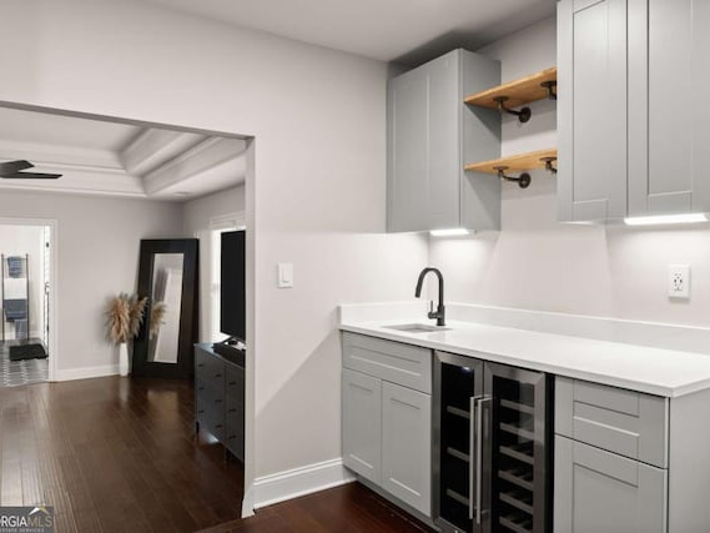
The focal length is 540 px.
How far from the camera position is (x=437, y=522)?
7.77 feet

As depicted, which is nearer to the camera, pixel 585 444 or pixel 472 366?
pixel 585 444

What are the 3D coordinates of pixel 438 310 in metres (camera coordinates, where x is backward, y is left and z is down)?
(-2.98, -0.47, 0.24)

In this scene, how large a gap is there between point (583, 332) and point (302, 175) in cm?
165

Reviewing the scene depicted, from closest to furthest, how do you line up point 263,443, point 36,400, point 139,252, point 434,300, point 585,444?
1. point 585,444
2. point 263,443
3. point 434,300
4. point 36,400
5. point 139,252

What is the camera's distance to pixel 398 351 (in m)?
2.60

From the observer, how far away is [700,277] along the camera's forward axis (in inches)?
81.3

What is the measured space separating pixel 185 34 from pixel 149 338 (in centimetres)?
489

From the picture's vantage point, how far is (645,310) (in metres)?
2.26

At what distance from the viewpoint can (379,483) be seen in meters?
2.75

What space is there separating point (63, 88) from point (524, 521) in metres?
2.54

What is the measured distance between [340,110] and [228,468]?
93.1 inches

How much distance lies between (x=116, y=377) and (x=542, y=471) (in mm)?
5940

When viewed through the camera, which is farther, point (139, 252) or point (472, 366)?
point (139, 252)

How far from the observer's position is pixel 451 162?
9.30 ft

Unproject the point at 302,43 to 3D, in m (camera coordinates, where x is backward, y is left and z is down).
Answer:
(-2.96, 0.29, -1.23)

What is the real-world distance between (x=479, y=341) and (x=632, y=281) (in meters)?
0.71

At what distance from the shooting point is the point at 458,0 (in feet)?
8.19

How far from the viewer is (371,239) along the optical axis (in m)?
3.21

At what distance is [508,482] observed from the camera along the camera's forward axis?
81.3 inches

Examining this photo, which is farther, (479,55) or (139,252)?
(139,252)

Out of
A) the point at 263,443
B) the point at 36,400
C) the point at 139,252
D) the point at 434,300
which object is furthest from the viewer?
the point at 139,252

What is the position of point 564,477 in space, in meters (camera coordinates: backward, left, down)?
(-1.83, -0.72, 0.73)
